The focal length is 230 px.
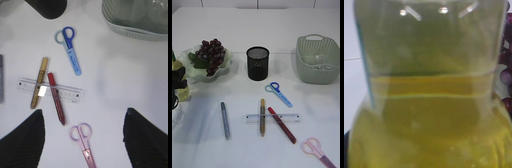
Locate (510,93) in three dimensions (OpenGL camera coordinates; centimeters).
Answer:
(7.8, -0.9, -21.9)

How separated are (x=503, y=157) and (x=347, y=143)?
5.8 cm

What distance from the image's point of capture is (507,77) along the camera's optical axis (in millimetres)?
229

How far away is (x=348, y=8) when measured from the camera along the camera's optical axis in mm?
572

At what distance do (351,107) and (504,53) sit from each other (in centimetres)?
19.1

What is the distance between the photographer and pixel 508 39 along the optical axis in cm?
24.4

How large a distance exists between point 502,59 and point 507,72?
0.60 inches

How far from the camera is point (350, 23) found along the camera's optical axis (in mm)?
495

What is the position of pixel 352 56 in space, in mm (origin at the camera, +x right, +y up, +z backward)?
(-127, 47, -384)

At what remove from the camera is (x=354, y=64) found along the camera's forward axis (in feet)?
1.188

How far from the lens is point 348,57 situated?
0.382 m

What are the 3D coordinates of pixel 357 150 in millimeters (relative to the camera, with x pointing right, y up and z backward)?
(-25, -24, -84)

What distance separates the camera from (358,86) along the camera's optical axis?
318 millimetres

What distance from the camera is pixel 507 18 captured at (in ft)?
0.836

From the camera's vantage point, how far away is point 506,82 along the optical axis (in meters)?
0.230
